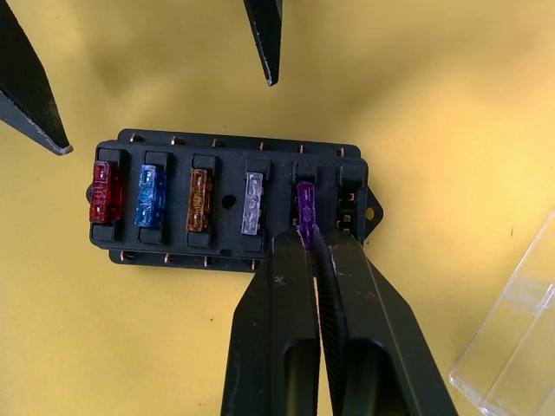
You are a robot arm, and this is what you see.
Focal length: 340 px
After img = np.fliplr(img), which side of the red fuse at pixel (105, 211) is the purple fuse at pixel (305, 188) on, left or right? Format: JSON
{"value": "left"}

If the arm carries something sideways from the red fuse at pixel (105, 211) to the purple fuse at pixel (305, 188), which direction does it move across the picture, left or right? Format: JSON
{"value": "right"}

